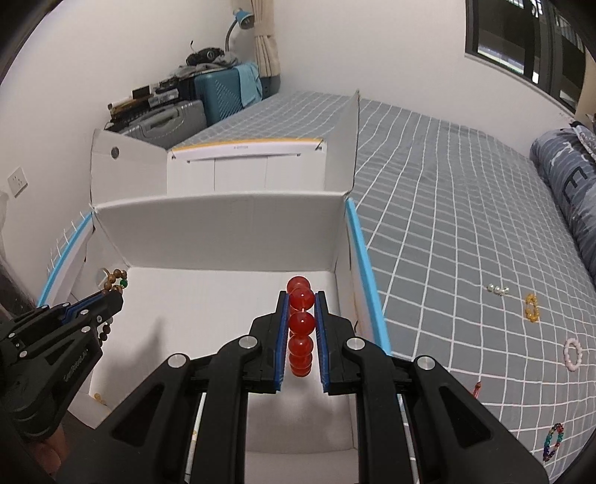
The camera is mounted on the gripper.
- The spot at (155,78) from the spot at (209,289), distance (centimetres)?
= 107.6
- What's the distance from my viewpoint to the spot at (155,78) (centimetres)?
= 68.7
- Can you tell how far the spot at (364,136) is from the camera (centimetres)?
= 72.3
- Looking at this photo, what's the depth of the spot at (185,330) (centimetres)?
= 23.2
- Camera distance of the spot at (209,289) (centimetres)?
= 27.6
